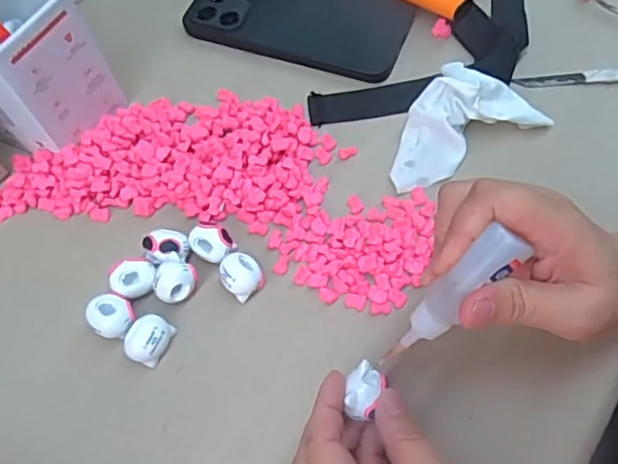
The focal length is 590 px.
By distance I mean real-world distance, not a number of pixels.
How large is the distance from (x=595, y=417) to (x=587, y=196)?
140 millimetres

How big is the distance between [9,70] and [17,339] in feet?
0.50

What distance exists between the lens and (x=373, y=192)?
37.3 cm

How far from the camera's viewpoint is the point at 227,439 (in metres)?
0.32

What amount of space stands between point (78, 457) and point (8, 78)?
0.21m

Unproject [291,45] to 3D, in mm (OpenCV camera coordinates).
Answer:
(-12, -137, 435)

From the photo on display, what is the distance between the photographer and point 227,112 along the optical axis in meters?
0.41

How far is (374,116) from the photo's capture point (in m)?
0.41

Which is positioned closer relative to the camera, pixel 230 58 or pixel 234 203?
pixel 234 203

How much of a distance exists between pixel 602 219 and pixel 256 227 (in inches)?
8.59

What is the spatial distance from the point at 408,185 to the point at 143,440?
0.697ft

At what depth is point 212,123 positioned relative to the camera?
406 millimetres

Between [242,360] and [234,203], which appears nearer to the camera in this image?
[242,360]

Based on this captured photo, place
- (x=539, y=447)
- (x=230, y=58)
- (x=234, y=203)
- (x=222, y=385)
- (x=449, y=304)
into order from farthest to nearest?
(x=230, y=58)
(x=234, y=203)
(x=222, y=385)
(x=539, y=447)
(x=449, y=304)

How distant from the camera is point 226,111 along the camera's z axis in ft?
1.34

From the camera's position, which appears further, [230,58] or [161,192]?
[230,58]

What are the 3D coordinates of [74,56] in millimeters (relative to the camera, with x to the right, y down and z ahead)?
(-141, -107, 373)

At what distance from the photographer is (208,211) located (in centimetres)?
37.6

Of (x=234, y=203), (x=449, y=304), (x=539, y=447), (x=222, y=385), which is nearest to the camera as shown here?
(x=449, y=304)

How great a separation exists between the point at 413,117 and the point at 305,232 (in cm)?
10.6

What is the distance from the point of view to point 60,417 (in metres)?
0.33

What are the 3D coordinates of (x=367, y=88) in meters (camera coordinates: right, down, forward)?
(0.043, -0.102, 0.418)

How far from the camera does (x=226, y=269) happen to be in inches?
13.52
